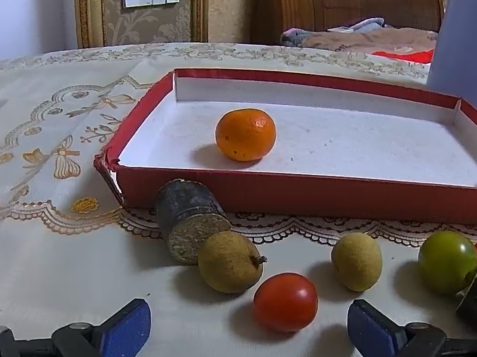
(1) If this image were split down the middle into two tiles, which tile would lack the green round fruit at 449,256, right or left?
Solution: left
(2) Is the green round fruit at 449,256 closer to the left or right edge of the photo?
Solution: right
